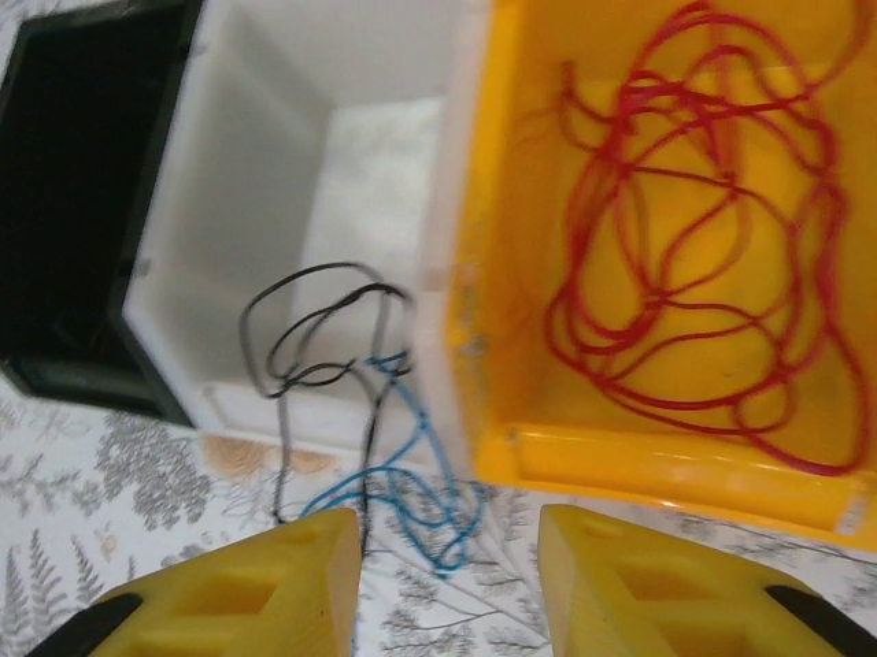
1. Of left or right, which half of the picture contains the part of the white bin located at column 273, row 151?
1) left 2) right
1)
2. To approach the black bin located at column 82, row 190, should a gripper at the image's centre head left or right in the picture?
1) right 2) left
2)
